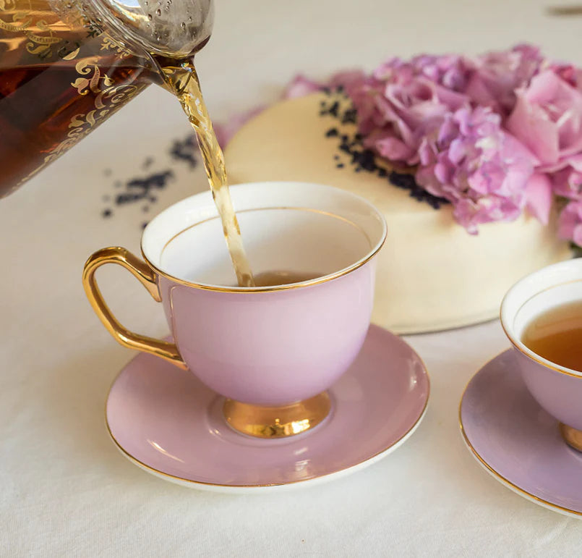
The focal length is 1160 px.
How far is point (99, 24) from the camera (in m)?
0.459
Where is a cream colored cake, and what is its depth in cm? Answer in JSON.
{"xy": [416, 229], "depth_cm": 58.1}
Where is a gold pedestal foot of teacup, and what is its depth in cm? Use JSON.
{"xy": [276, 416], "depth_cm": 51.5}
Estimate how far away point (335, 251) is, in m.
0.529
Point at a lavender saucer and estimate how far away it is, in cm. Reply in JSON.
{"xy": [255, 465], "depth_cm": 48.8}
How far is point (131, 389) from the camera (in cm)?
53.3
